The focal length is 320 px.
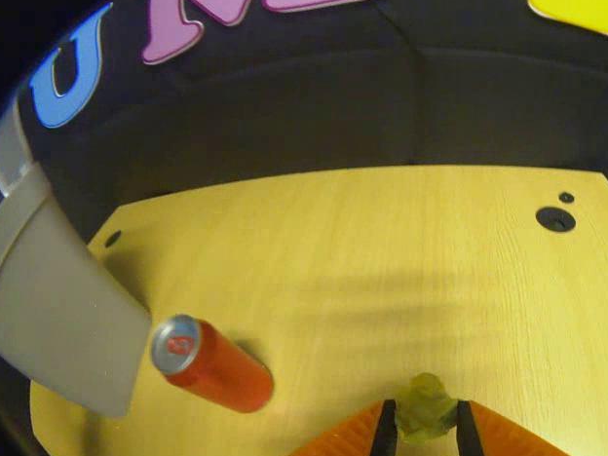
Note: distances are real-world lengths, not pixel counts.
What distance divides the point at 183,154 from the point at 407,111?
1.257ft

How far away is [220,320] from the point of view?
325mm

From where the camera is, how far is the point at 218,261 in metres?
0.408

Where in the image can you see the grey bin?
(49, 307)

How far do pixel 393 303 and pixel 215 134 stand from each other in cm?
40.6

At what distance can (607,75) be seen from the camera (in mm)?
222

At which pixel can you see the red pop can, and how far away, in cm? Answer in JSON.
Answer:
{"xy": [214, 367], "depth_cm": 18.6}

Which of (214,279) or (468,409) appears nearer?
(468,409)

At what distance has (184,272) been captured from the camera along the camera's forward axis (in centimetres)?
42.0

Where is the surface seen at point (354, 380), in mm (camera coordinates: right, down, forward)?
(34, 140, 223)

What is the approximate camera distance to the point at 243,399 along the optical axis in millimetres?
210

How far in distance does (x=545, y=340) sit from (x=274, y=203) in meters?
0.407

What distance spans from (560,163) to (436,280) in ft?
1.111

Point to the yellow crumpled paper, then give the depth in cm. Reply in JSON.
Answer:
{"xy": [424, 407], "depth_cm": 11.4}

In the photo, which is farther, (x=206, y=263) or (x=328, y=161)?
(x=328, y=161)

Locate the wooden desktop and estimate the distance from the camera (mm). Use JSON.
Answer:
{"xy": [409, 268], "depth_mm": 299}

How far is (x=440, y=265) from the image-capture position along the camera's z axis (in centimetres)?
29.0

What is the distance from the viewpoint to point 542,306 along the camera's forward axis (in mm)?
212

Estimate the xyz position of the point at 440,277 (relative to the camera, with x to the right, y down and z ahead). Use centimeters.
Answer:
(13.3, 5.4, 27.7)

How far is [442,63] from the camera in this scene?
0.317m

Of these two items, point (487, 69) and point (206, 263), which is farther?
point (206, 263)
